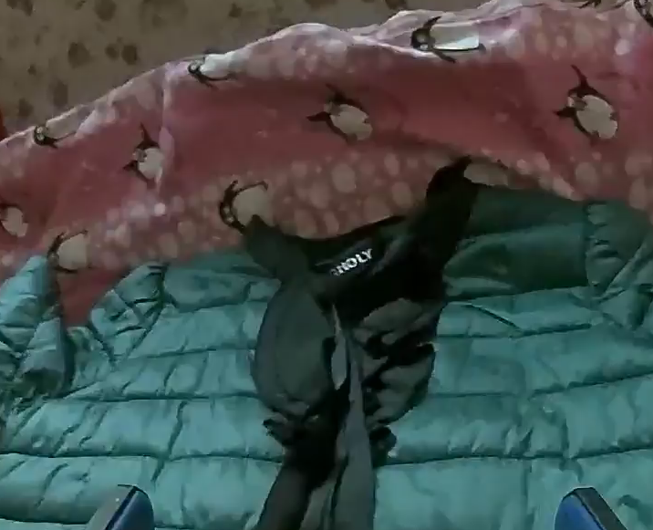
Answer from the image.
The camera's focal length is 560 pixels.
Operator: What's the depth to the point at (553, 357)?
(A) 21 centimeters (B) 30 centimeters
Robot: B
Operator: What depth would a depth sensor at the camera report for the point at (213, 265)?
(A) 46 centimeters (B) 100 centimeters (C) 10 centimeters (D) 21 centimeters
Robot: A
Operator: how far is the point at (553, 357) from the point at (213, 265) in real life
(A) 28 centimeters (B) 105 centimeters (C) 54 centimeters
Robot: A
Operator: What's the distance to the point at (636, 472) from the camera position?
(A) 21 centimeters (B) 31 centimeters (C) 14 centimeters
Robot: A
Operator: Report the depth value at the point at (36, 20).
(A) 203 centimeters (B) 27 centimeters (C) 52 centimeters (D) 103 centimeters
Robot: C
Operator: how far away is the point at (423, 363) from the camera in this shot
(A) 15 centimeters (B) 21 centimeters (C) 31 centimeters
Robot: C
Operator: how far away is the point at (460, 266) from the camera in this shot
(A) 76 centimeters (B) 39 centimeters
Robot: B
